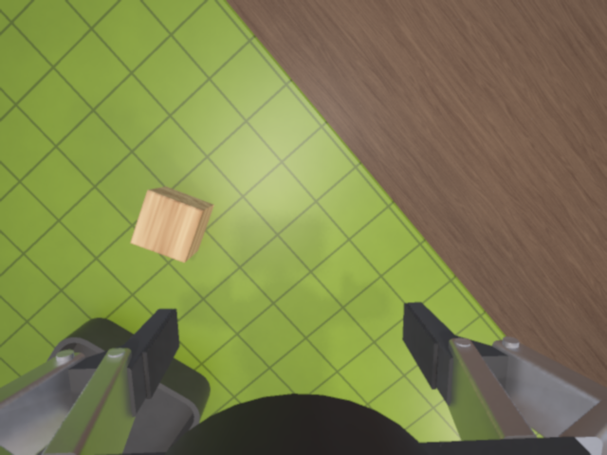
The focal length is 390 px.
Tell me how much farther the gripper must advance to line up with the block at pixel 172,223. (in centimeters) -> The block at pixel 172,223: 18.0 centimeters.
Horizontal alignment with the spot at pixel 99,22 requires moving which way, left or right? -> The spot at pixel 99,22? left.
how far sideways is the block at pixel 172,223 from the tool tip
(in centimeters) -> Maybe 9.9 centimeters to the left.
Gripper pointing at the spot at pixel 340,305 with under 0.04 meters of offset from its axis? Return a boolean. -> false
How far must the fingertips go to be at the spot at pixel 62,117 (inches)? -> Close to 12.9 inches.
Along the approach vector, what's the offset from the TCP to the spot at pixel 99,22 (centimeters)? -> 23.6 centimeters more.
